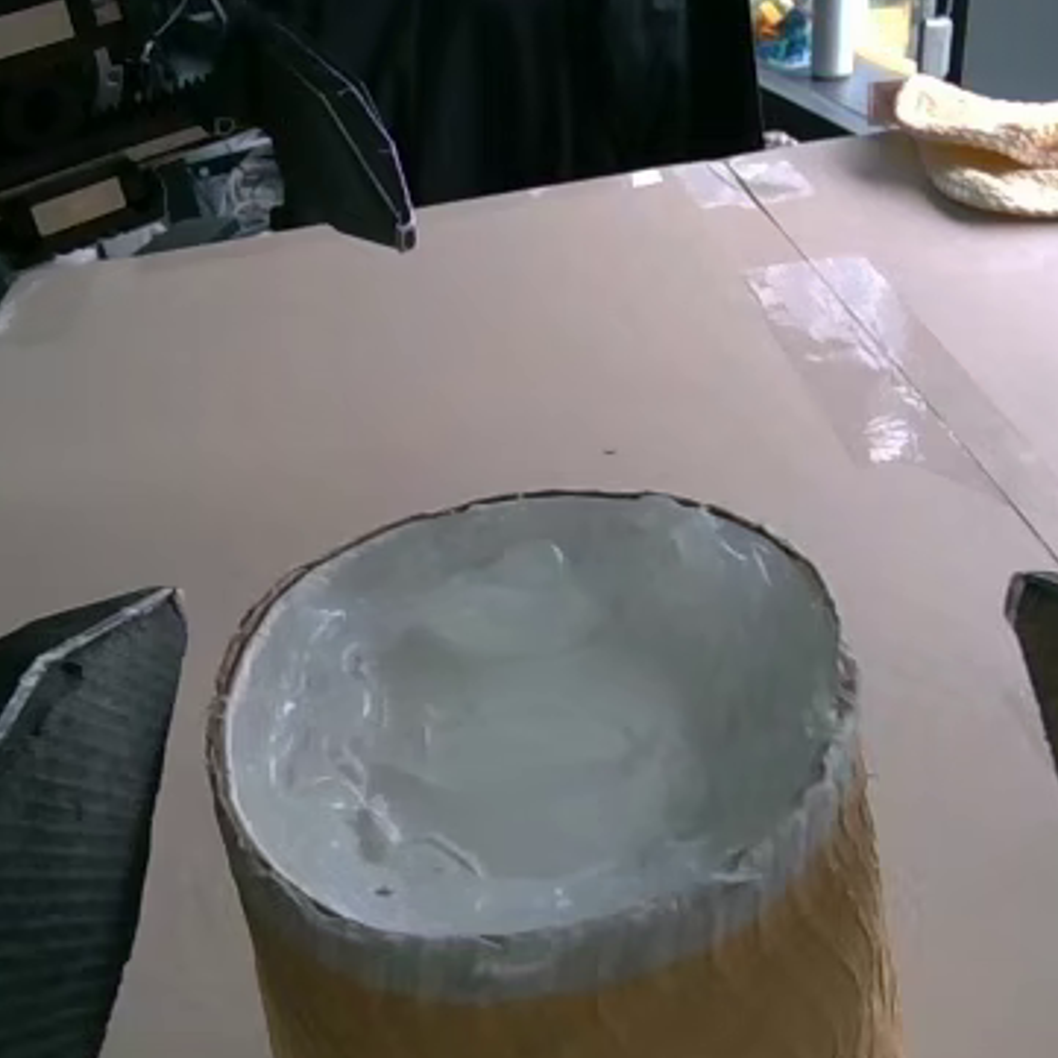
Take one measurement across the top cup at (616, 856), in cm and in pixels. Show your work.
Real size ≈ 4.9 cm
Endpoints: (243, 906), (871, 822)
Apparent size = √((871 - 243)² + (906 - 822)²) = 634 px
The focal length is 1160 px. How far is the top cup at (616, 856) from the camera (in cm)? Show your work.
Distance from the camera = focal length × real size / apparent size = 1160 × 4.9 / 634 = 9.0 cm
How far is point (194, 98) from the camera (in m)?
0.229
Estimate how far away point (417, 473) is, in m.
0.427
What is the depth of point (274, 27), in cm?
23.4
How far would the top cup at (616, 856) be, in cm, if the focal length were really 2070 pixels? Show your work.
Distance from the camera = focal length × real size / apparent size = 2070 × 4.9 / 634 = 16.0 cm
